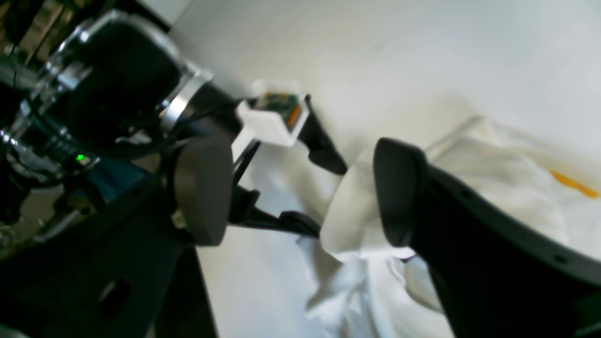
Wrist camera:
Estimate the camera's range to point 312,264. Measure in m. That's 0.249 meters.
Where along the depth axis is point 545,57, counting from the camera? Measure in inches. Around 8.4 inches.
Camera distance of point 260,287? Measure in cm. Roughly 26.9 centimeters from the viewpoint.
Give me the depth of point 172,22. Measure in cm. That's 61.4 centimeters.
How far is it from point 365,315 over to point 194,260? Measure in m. Around 0.222 meters.
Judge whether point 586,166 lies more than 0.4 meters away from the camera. No.
